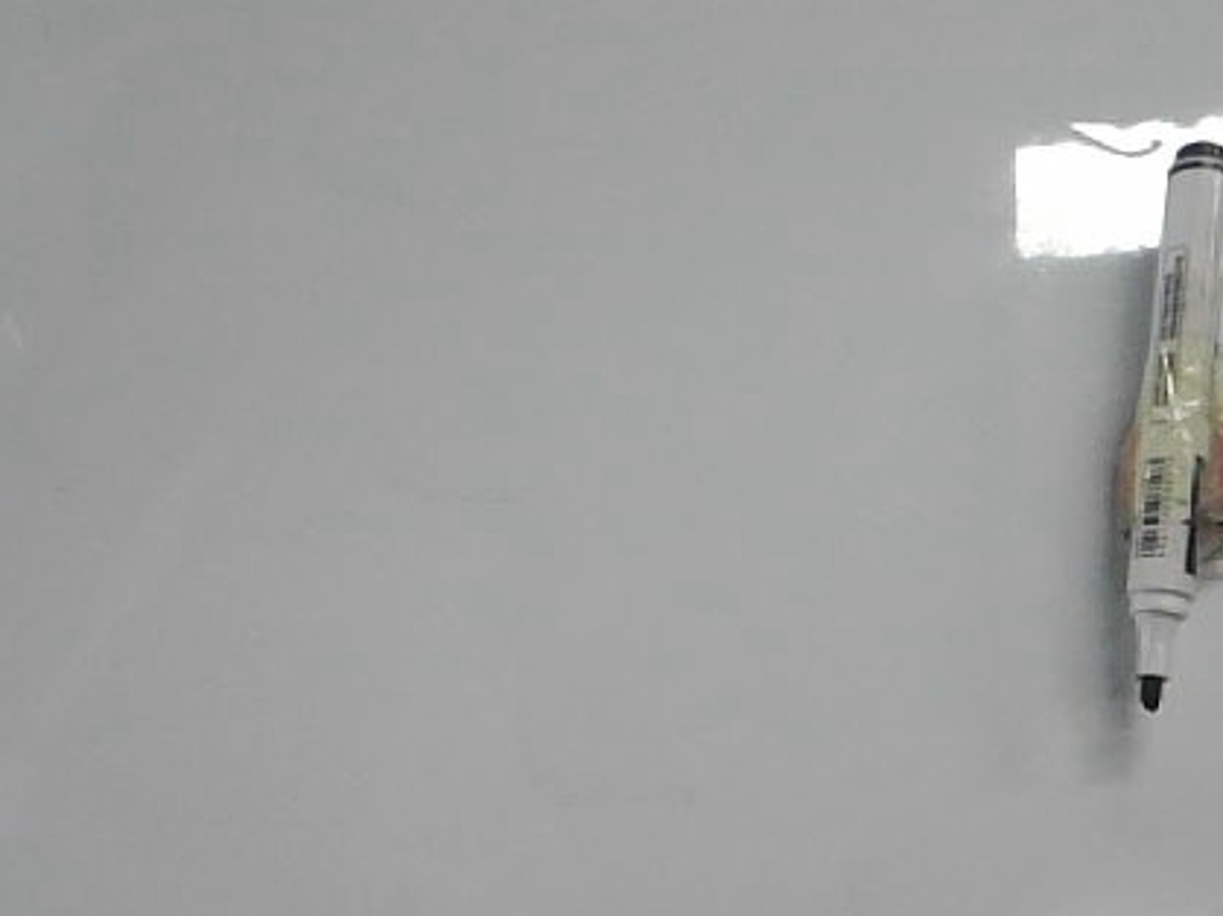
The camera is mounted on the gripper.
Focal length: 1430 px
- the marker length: 136 millimeters
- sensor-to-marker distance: 340 millimeters
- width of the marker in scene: 16 millimeters
